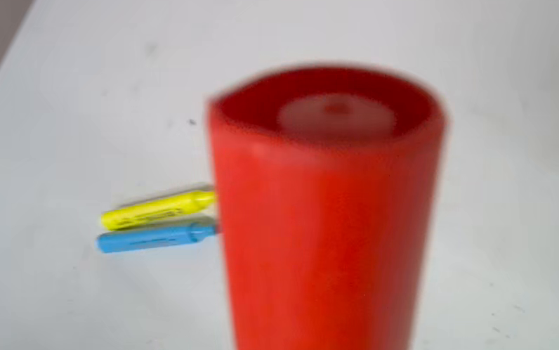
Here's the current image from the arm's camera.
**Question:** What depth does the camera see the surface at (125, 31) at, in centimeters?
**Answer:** 47.7 cm

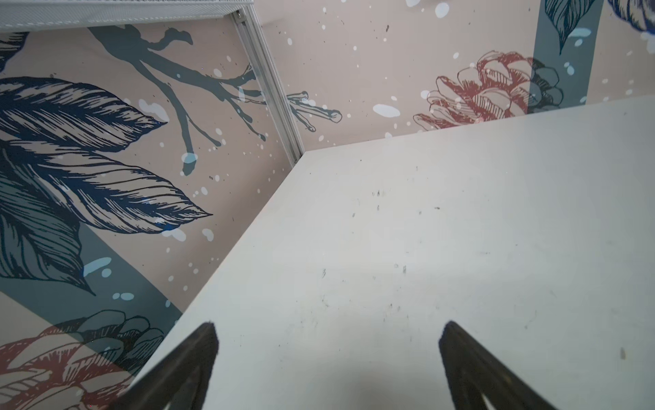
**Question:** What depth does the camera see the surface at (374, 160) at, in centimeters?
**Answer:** 48.8 cm

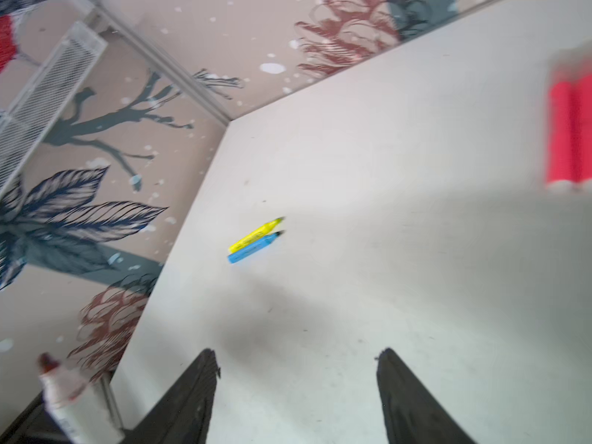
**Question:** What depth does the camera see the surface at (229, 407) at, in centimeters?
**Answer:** 32.8 cm

